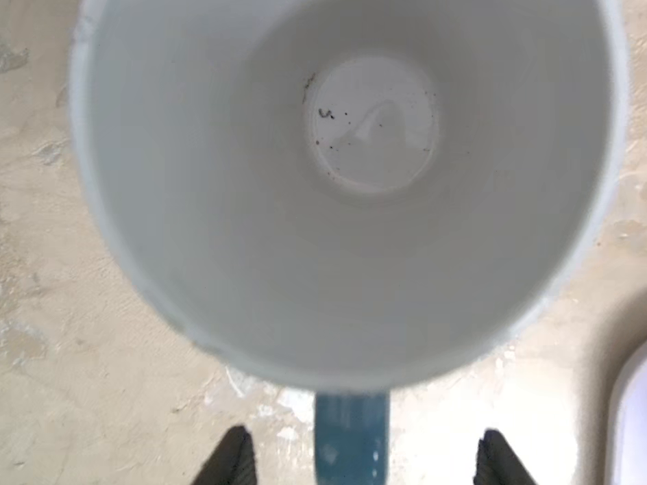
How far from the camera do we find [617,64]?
5.7 centimetres

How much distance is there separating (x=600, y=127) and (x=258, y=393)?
16.5 centimetres

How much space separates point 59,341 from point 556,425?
20.0 centimetres

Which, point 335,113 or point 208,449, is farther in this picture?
point 208,449

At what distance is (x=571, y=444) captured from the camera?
0.585 feet

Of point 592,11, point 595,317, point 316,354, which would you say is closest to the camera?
point 592,11

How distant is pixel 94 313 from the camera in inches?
7.84

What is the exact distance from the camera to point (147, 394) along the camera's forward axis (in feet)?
0.666

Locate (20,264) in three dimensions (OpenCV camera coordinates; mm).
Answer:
(-118, 7, 200)

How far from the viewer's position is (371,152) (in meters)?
0.168

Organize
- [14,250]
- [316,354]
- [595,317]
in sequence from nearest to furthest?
[316,354] < [595,317] < [14,250]

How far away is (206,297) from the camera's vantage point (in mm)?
83

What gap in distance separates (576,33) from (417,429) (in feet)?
0.524

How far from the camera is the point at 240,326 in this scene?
0.082m

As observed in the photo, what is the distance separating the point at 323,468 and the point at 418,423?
0.333 ft

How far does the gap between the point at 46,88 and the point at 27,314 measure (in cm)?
8.4

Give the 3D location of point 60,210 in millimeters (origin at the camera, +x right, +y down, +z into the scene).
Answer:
(-100, -13, 193)

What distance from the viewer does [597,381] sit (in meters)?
0.172

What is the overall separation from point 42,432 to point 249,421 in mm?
87

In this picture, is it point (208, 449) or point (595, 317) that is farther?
point (208, 449)

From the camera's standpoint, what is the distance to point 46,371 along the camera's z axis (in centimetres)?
20.8

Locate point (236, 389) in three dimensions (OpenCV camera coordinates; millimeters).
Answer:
(-33, 54, 197)

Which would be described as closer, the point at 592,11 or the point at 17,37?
the point at 592,11
